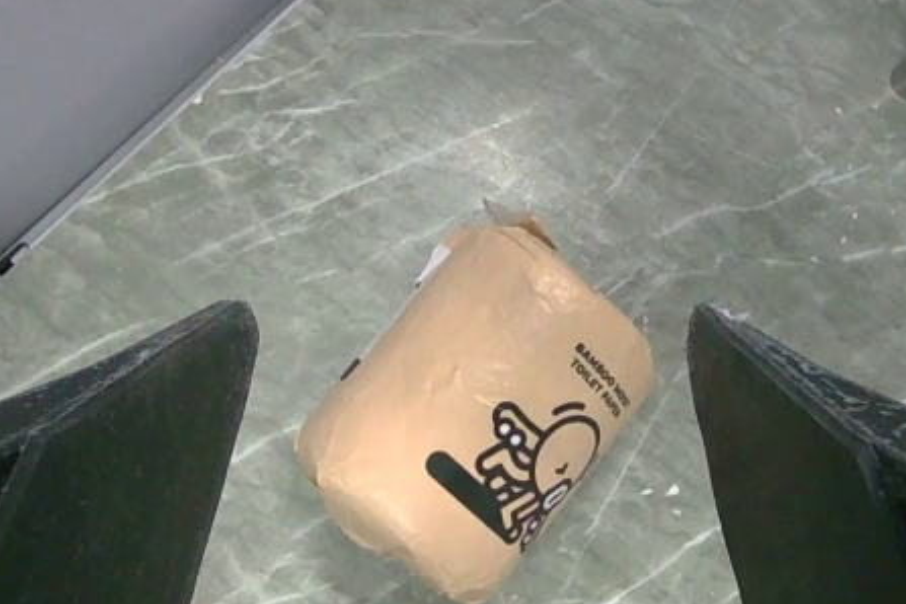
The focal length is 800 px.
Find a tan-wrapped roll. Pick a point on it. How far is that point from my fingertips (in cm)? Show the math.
Where the fingertips would meet: at (507, 324), depth: about 14.9 cm
Tan-wrapped roll: at (446, 446), depth: about 27.8 cm
Forward = object depth - fingertip depth = 27.8 - 14.9 = 12.9 cm
Right of the fingertips: about -2.0 cm
Down from the fingertips: about 5.9 cm
Total distance = sqrt(forward^2 + right^2 + down^2) = sqrt(12.9^2 + (-2.0)^2 + 5.9^2) = 14.3 cm
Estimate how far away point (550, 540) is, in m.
0.375
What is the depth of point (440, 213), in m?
0.406
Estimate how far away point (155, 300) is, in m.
0.382
